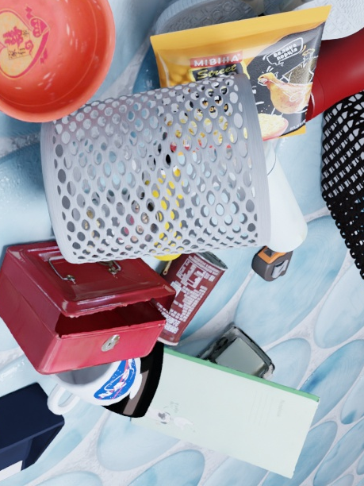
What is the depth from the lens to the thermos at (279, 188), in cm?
94.2
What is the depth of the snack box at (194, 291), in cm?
93.5
